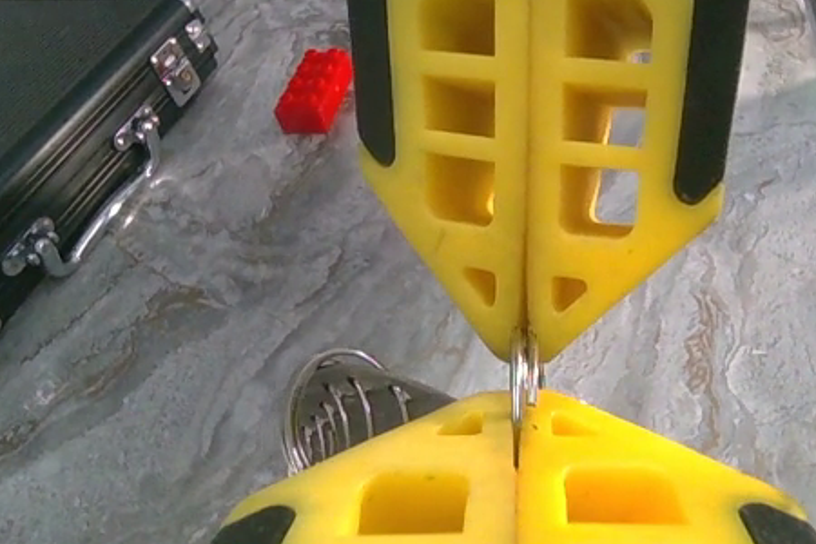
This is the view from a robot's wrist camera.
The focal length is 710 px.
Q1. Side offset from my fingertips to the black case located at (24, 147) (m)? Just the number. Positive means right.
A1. -0.264

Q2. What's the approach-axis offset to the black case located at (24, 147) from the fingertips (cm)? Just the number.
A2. 27.7

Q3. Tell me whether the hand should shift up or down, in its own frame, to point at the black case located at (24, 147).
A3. down

